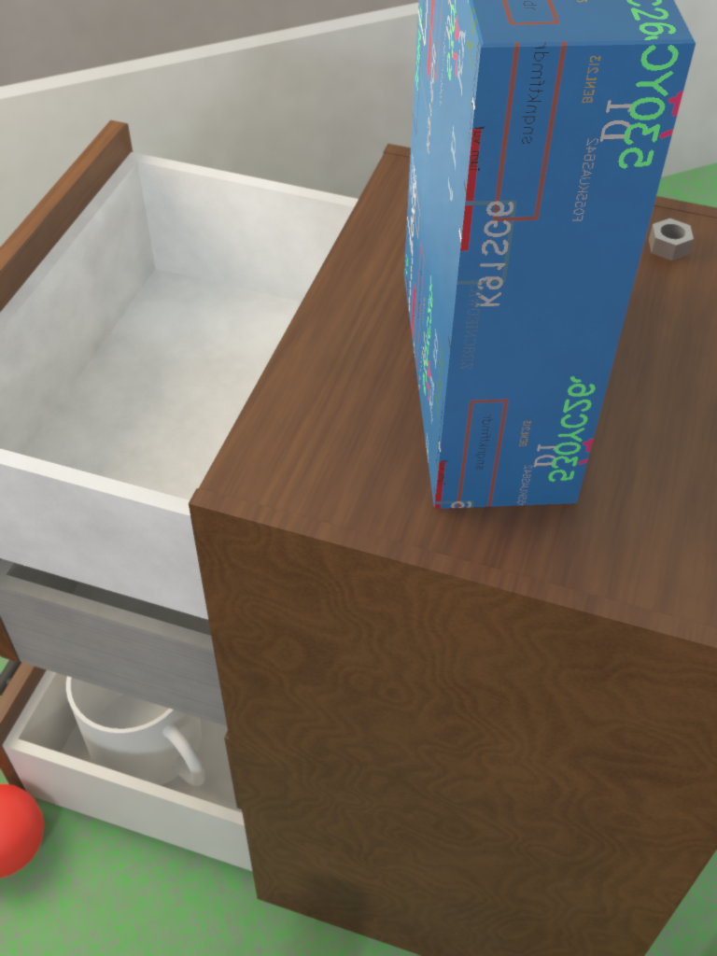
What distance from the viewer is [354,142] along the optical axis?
46.40 inches

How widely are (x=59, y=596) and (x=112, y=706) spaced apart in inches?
12.84

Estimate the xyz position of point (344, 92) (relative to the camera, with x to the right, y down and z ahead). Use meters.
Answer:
(-0.014, -0.397, 1.129)

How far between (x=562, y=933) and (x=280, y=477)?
38.2 cm

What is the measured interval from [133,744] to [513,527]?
45.3cm

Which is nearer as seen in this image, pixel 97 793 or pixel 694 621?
pixel 694 621

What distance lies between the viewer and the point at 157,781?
0.853 meters

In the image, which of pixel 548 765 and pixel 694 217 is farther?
pixel 694 217

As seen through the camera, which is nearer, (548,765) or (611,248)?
(611,248)

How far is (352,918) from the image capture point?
30.61 inches

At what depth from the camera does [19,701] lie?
0.799 m

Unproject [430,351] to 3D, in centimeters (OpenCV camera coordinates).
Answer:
(2.9, -5.1, 44.5)

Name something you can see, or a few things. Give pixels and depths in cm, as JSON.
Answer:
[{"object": "box", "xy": [529, 227], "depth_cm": 34.6}]

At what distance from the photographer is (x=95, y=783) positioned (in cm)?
78.8

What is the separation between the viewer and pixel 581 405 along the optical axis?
0.411 metres

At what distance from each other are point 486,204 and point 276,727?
0.341 meters

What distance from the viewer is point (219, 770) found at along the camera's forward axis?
2.847 feet

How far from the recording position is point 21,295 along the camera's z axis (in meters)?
0.584
